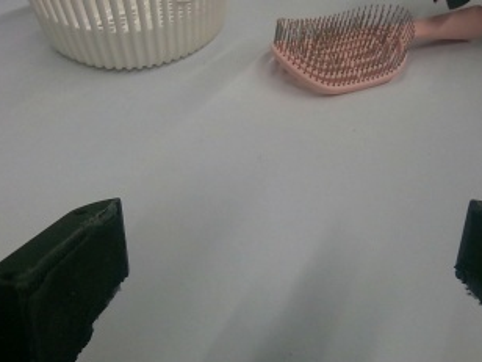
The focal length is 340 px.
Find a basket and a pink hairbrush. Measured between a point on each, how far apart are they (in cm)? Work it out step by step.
Basket: pixel (115, 35), depth ≈ 22.2 cm
Pink hairbrush: pixel (340, 50), depth ≈ 27.5 cm
Offset across the image ≈ 16.1 cm
Depth offset = 27.5 - 22.2 = 5.3 cm
Distance = sqrt(offset across the image^2 + depth offset^2) = sqrt(16.1^2 + 5.3^2) = 16.9 cm
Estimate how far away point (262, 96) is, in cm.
25.0
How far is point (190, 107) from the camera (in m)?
0.233
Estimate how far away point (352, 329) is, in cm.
15.2
